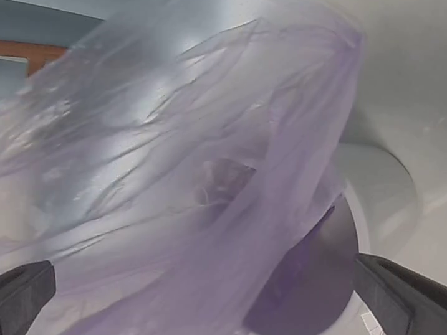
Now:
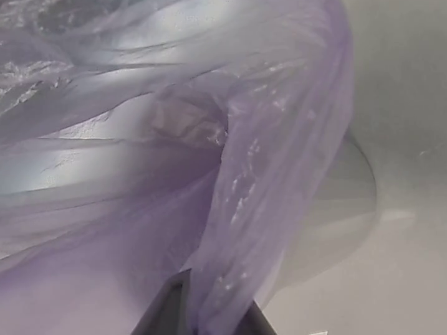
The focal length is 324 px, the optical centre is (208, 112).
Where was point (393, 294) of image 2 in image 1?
[444, 273]
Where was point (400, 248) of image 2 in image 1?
[444, 234]
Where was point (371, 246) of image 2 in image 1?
[420, 236]
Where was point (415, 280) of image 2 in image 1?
out of view
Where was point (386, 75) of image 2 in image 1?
[409, 87]
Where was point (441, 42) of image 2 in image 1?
out of view
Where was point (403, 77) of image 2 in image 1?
[424, 88]
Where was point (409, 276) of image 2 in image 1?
out of view
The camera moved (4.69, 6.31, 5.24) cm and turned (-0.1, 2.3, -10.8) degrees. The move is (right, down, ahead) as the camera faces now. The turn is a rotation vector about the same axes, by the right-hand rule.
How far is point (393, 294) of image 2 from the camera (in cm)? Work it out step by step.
In image 1: (444, 273)
Lens distortion: too large to triangulate
Depth ≈ 30.5 cm
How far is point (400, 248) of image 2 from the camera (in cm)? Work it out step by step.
In image 1: (444, 234)
Lens distortion: too large to triangulate
Depth ≈ 31.4 cm
